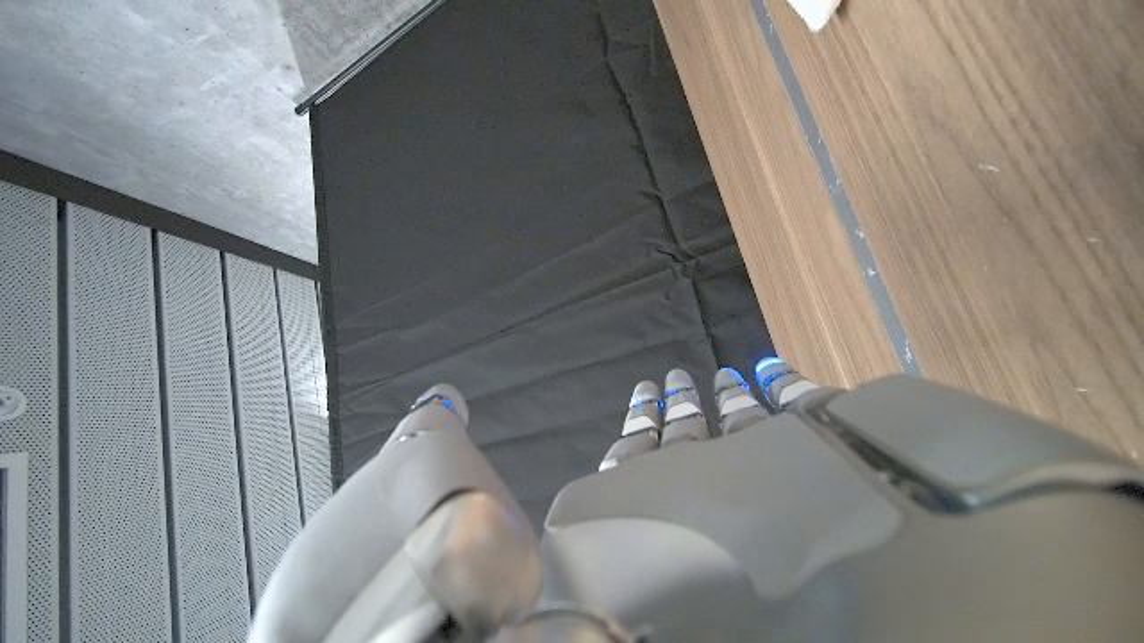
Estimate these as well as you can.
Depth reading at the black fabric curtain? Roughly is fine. 77cm
